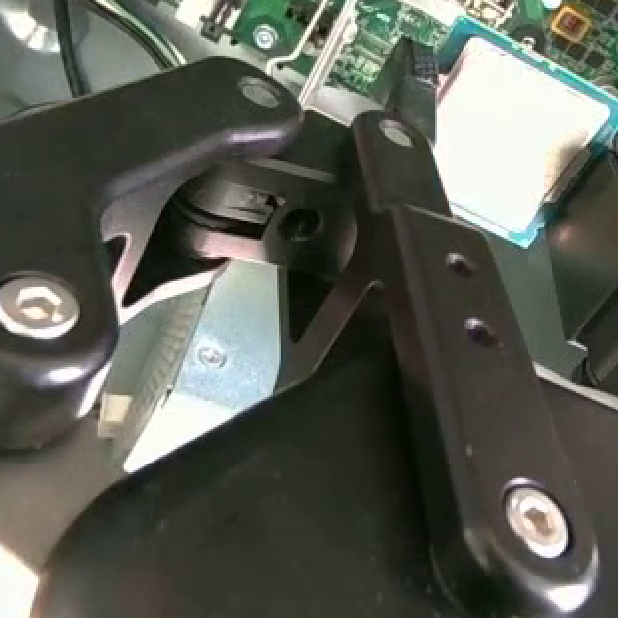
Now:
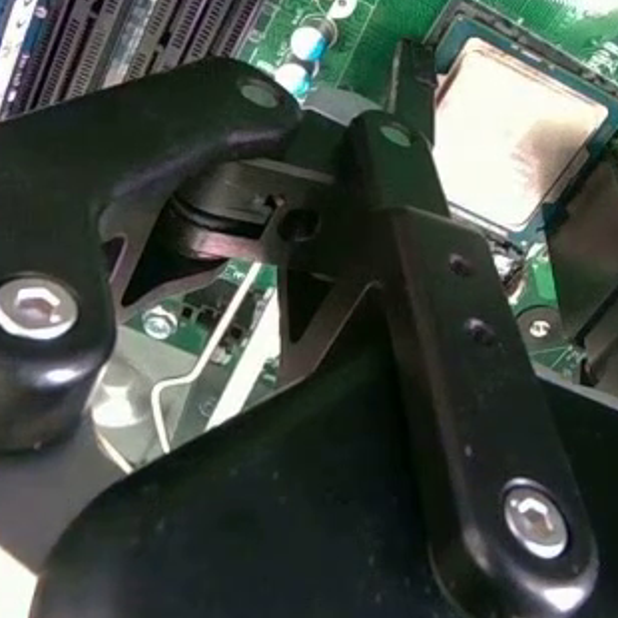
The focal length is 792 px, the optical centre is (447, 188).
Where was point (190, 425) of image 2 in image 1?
hidden
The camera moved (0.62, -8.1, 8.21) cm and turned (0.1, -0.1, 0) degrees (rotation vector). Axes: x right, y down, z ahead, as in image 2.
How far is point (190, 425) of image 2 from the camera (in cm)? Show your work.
Same point in image 1: hidden, so can't triangulate
Estimated depth ≈ 18.3 cm
